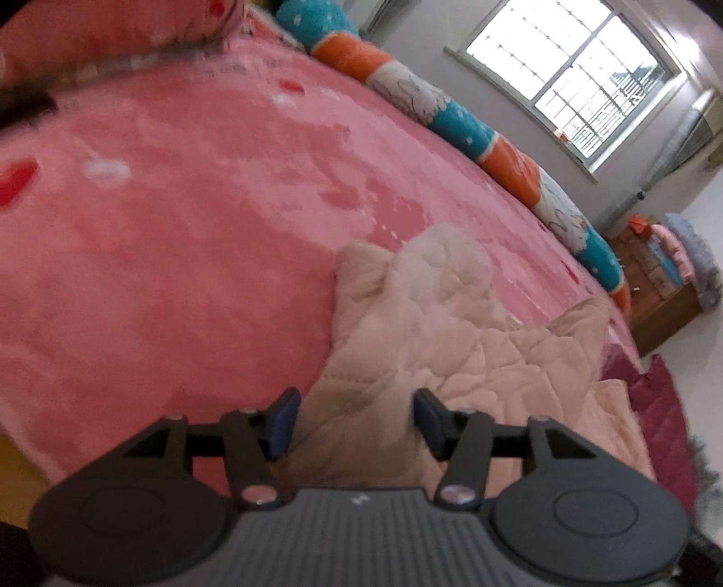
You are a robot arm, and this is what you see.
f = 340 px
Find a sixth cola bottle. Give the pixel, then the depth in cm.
I can't answer that: there isn't a sixth cola bottle in the photo.

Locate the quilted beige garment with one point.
(452, 343)

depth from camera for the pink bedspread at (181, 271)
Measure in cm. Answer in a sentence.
It's 21.9 cm away.

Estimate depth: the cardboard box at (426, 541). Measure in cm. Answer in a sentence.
No cardboard box in view, so I can't say.

